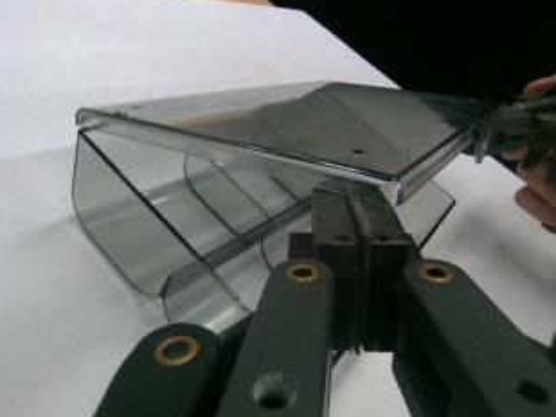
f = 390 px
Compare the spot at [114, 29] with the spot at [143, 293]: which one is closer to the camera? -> the spot at [143, 293]
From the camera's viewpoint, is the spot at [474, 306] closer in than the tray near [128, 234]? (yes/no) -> yes
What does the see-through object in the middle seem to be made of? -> It seems to be made of clear, slightly tinted plastic.
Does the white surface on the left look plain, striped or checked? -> Plain
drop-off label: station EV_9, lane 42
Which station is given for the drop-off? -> Station EV_9
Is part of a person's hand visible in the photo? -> Yes, some fingers can be seen at the right edge.
